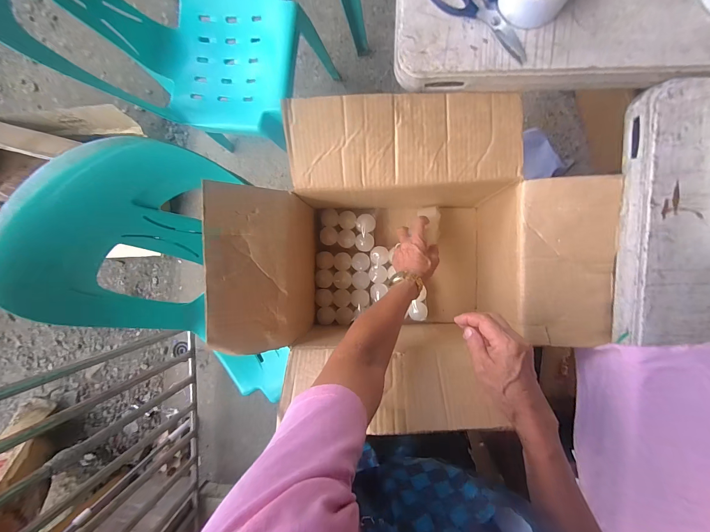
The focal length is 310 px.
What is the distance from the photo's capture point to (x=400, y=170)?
46.7 centimetres

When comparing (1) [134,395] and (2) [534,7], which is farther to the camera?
(1) [134,395]

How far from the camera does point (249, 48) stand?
816mm

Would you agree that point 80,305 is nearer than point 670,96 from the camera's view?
No

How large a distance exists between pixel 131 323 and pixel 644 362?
0.884 meters

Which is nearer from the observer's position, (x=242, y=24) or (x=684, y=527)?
(x=684, y=527)

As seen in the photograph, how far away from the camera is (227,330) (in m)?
0.418

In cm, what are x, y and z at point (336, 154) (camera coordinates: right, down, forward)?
(-2.8, -16.7, 45.8)

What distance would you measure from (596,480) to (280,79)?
1019 millimetres

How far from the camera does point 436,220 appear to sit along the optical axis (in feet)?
1.954

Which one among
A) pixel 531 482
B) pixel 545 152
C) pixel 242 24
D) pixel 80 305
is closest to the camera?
pixel 531 482

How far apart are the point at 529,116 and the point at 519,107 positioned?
0.831m

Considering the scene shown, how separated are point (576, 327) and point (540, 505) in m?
0.248

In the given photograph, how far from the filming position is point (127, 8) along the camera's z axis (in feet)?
2.454

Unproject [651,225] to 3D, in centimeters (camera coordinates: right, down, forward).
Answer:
(37.7, -5.1, 38.9)

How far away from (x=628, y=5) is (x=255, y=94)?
29.48 inches

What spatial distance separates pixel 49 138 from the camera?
100.4 cm

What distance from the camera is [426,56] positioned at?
16.41 inches

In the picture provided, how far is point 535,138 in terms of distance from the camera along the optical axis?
634 millimetres

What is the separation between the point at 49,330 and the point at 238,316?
1509 millimetres

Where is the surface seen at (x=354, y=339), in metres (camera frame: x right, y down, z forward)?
(0.000, 0.083, 0.346)

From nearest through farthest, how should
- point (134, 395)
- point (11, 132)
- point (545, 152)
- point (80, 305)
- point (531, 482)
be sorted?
point (531, 482), point (80, 305), point (545, 152), point (11, 132), point (134, 395)

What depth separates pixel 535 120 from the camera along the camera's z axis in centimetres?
111.5
